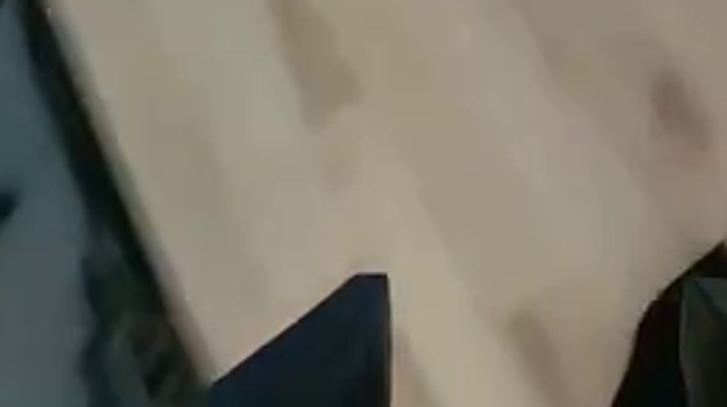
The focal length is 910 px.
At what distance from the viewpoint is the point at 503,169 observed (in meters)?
0.404

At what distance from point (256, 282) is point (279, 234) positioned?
0.083 feet

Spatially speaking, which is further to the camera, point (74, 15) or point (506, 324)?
point (74, 15)

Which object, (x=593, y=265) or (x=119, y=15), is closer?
(x=593, y=265)

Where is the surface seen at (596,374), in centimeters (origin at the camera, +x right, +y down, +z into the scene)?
(9.7, 7.1, 37.3)

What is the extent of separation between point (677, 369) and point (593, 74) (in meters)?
0.132

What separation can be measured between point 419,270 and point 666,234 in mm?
111

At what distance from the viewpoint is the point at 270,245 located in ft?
1.470

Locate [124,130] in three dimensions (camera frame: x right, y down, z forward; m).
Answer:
(-0.124, -0.039, 0.498)

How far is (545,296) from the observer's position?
0.387 metres

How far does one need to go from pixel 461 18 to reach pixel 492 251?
0.368 feet

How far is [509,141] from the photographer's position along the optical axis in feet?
1.330

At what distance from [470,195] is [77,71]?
0.243 metres

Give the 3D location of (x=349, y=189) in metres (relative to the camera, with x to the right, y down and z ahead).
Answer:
(-0.005, -0.007, 0.436)

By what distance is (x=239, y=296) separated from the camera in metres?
0.451

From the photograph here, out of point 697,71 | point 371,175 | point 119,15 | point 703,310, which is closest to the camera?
point 703,310

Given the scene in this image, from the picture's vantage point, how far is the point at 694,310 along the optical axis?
0.102 m

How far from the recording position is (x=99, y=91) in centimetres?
51.1

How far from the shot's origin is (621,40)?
39.0 centimetres

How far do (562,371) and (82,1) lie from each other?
0.338 m

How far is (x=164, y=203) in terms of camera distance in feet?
1.570

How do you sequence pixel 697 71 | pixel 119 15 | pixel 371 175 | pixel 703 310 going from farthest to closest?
pixel 119 15 > pixel 371 175 > pixel 697 71 > pixel 703 310

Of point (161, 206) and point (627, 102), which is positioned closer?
point (627, 102)
